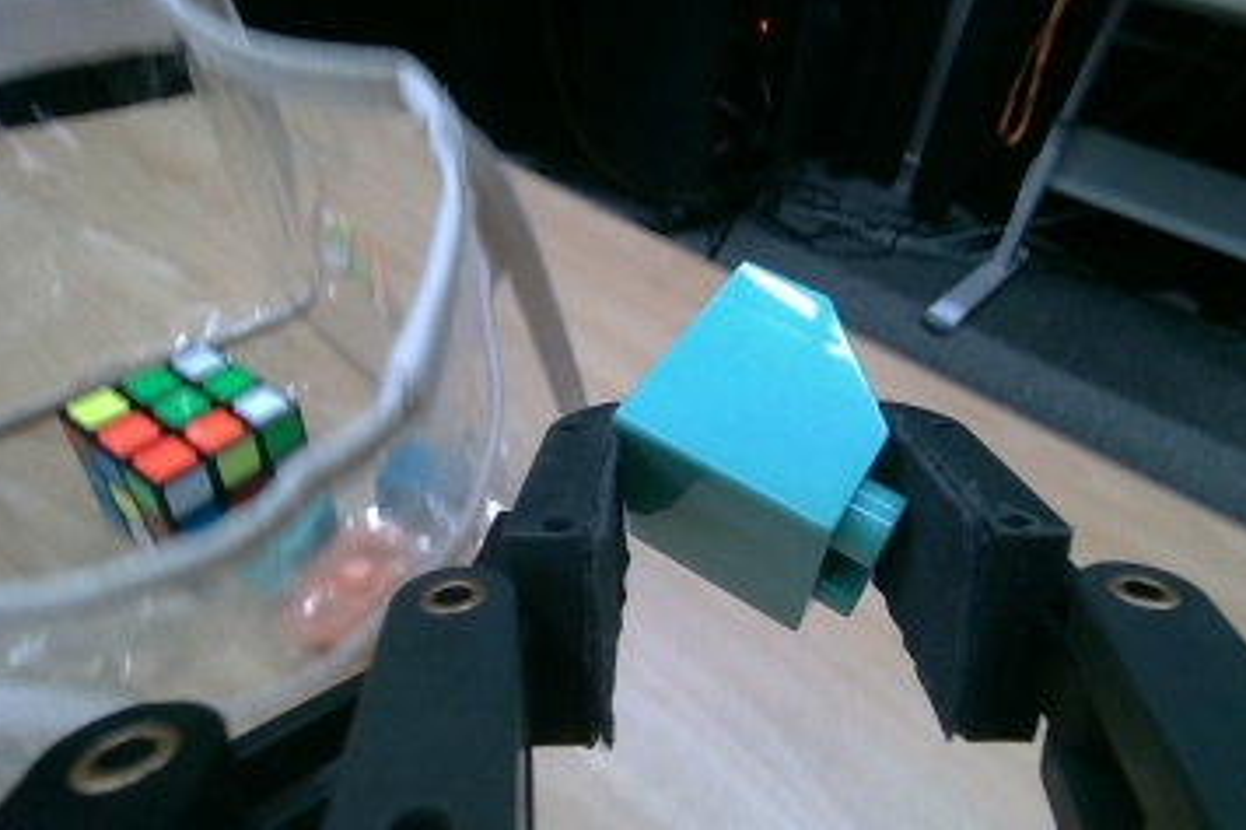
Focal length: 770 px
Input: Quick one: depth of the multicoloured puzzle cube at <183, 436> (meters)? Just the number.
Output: 0.263
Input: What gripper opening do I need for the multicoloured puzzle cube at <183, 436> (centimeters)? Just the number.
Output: 7.2
